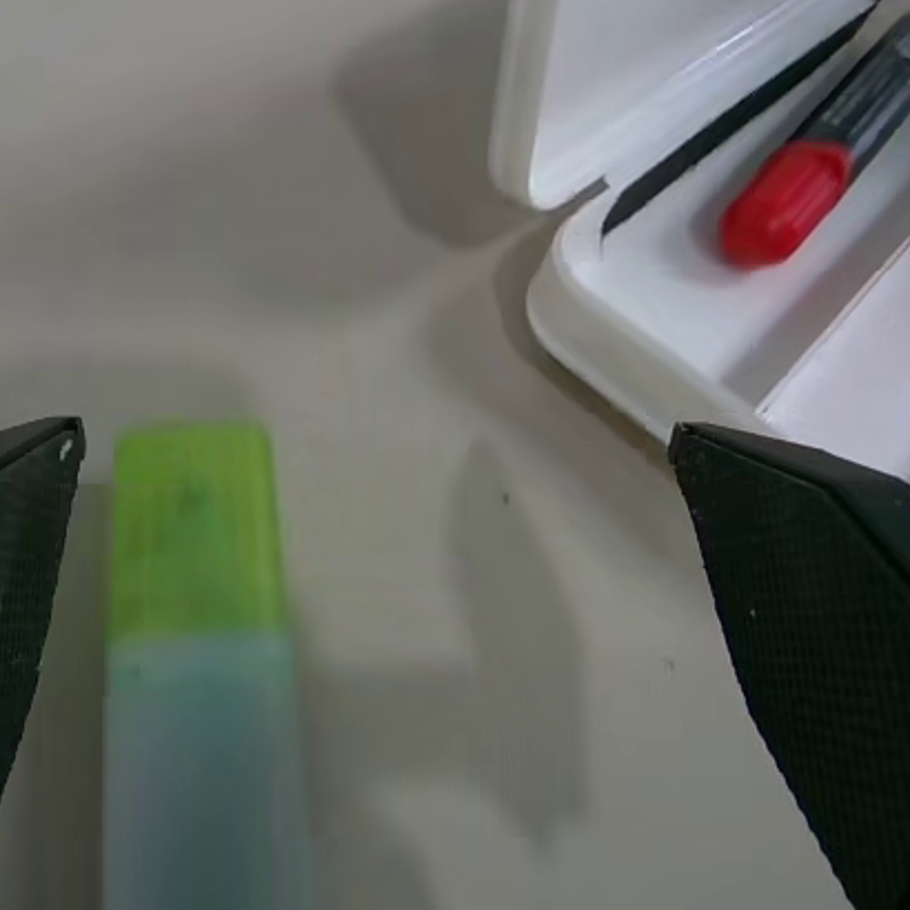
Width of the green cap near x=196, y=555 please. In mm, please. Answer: 23 millimetres, roughly.
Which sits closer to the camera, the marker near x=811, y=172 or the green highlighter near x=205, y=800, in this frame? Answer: The green highlighter is the nearer one.
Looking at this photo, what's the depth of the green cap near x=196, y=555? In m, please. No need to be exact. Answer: Its depth is about 0.12 metres.
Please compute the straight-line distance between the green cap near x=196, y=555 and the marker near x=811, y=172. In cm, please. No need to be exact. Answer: I'd say 16 centimetres.
